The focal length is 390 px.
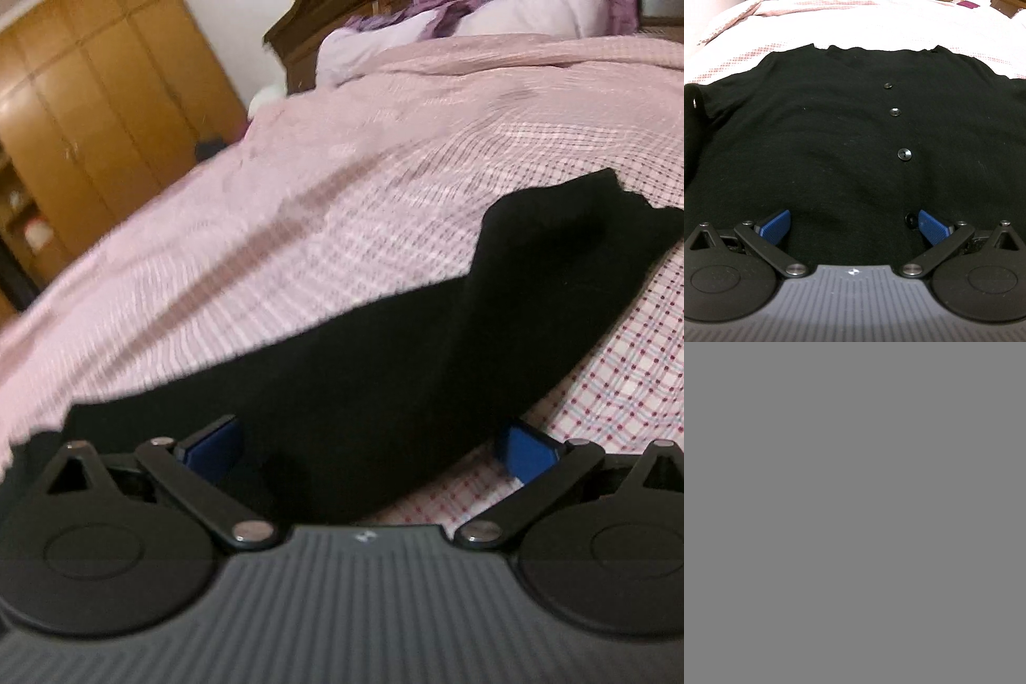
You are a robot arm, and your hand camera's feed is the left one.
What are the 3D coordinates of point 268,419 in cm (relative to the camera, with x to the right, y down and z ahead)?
(-3.1, 3.3, 16.2)

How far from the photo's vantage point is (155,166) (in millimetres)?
2221

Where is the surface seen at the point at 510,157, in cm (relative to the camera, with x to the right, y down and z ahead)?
(12.3, -13.7, 24.7)

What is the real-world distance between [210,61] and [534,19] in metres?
2.44

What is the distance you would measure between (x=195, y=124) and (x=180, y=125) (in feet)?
0.34

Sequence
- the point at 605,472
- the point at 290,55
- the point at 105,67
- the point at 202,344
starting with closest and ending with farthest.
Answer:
the point at 605,472, the point at 202,344, the point at 290,55, the point at 105,67

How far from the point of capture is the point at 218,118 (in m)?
2.30

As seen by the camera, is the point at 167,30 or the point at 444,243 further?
the point at 167,30

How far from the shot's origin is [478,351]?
0.14m

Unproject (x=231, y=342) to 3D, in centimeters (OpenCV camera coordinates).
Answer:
(-6.8, 0.1, 23.4)

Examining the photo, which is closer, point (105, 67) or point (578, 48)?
point (578, 48)

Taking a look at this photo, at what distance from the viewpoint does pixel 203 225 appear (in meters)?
0.51

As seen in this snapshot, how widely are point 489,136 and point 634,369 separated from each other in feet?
0.82

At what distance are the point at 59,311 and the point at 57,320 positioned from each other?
0.09 meters

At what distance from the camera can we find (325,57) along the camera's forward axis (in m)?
1.06

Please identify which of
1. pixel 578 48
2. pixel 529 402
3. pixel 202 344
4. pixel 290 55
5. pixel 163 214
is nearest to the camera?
pixel 529 402

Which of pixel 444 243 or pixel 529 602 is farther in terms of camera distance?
pixel 444 243

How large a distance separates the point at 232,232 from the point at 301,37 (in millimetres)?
1470

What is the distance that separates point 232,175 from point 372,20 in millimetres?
700

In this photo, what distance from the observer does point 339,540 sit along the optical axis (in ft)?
0.18

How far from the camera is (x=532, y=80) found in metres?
0.37

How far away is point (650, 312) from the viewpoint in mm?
124

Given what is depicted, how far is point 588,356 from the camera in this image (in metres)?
0.13
